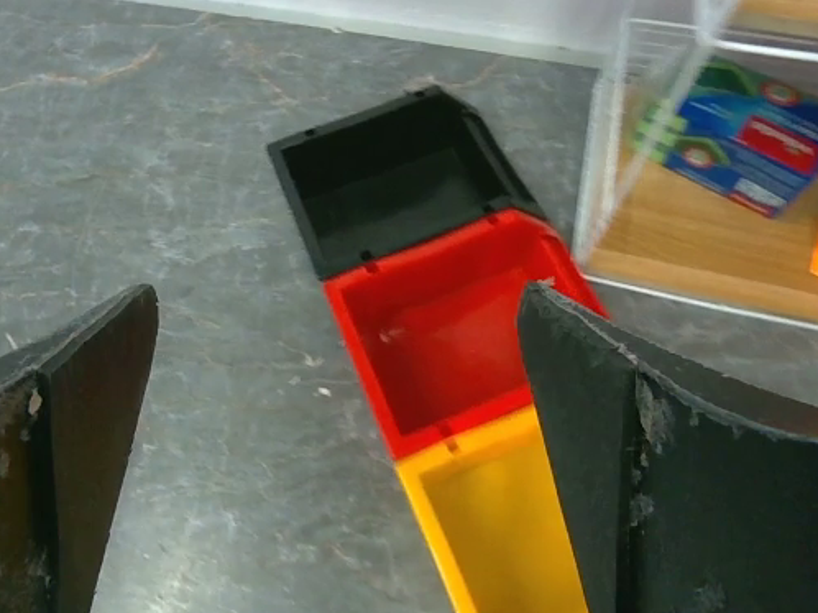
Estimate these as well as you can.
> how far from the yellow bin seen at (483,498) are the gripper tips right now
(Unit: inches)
12.7 inches
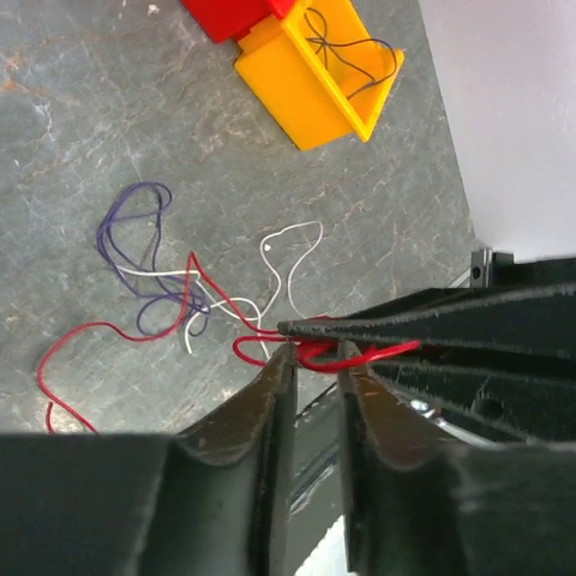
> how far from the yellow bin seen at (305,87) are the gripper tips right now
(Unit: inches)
12.2 inches
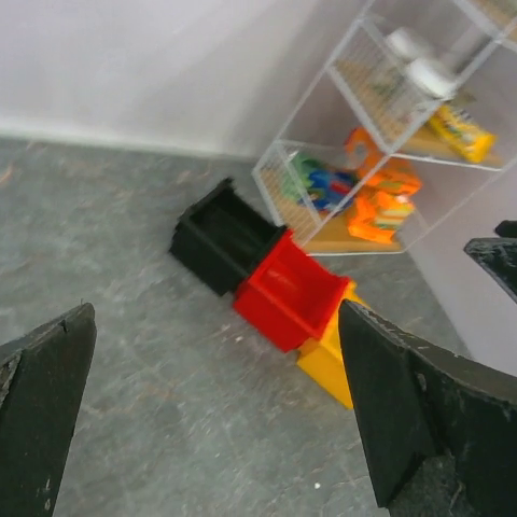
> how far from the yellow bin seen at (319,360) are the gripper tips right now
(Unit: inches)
17.7 inches
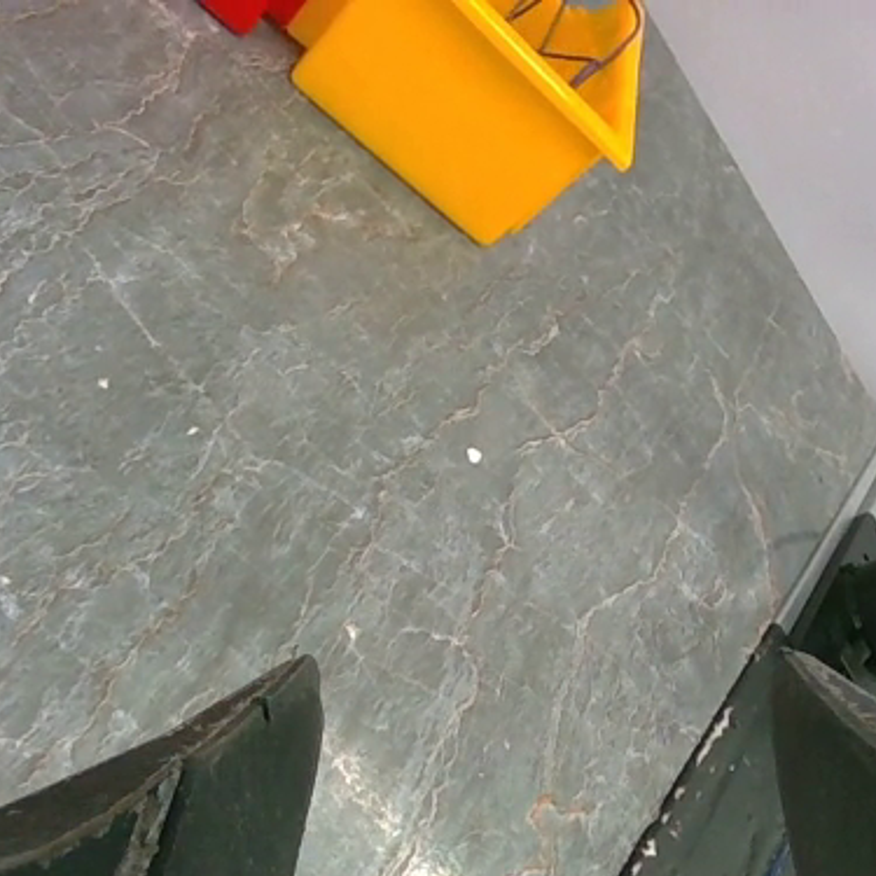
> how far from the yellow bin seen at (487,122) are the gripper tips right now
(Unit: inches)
10.8 inches
